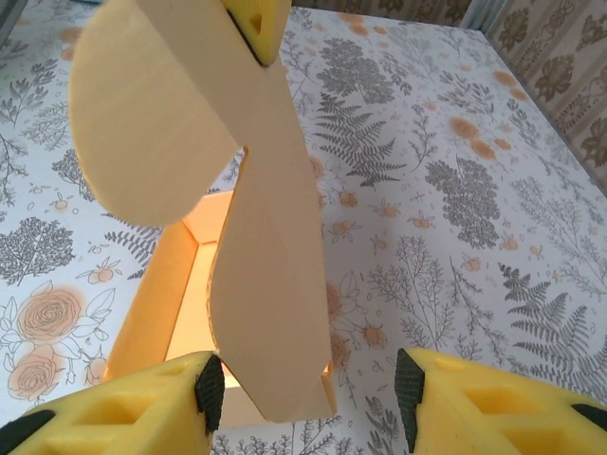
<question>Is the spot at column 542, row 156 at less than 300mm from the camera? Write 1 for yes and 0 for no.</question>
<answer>0</answer>
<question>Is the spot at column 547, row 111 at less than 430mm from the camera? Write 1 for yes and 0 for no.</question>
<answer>0</answer>
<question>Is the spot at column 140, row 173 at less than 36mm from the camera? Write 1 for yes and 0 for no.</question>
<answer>0</answer>
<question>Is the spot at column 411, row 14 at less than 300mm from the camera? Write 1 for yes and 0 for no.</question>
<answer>0</answer>
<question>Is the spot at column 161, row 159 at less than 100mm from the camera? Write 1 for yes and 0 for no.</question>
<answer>1</answer>
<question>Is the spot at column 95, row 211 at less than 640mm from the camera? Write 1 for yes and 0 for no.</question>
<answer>1</answer>
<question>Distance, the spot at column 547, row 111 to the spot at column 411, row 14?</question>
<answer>About 308mm</answer>
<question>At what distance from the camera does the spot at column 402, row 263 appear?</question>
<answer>About 342mm</answer>
